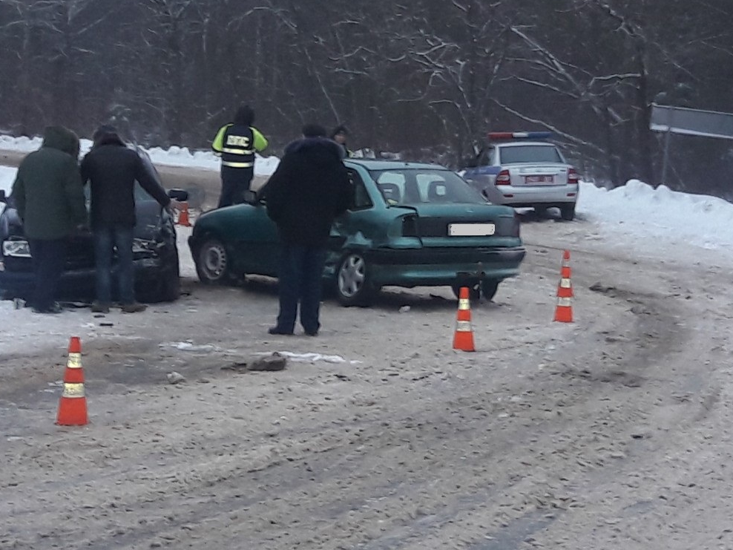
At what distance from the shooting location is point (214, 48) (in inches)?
1989

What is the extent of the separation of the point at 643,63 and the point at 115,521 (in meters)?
29.3

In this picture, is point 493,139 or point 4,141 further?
point 4,141

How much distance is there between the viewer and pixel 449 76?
3930 cm

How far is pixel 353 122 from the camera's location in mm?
43523

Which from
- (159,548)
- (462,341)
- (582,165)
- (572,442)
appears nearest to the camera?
(159,548)

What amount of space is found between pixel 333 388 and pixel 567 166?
16.1 meters

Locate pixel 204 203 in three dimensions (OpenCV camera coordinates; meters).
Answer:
(-3.28, -1.44, 26.50)

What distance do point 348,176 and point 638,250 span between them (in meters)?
9.45

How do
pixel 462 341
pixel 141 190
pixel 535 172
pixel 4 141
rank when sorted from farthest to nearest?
pixel 4 141 → pixel 535 172 → pixel 141 190 → pixel 462 341

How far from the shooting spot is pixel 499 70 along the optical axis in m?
39.2

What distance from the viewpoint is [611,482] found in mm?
7056

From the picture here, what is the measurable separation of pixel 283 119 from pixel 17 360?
3754 cm

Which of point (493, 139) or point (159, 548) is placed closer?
point (159, 548)

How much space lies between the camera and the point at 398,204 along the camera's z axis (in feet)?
43.0

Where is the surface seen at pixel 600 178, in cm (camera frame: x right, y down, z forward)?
(688, -284, 3863)

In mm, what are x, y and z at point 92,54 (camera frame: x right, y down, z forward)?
(-11683, -9391, 55701)

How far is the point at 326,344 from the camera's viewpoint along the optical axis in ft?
36.3

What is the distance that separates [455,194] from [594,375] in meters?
4.04

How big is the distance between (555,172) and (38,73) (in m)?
37.6

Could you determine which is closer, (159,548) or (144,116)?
(159,548)

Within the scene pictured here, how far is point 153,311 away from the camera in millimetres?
12909

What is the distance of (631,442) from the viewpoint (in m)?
7.93
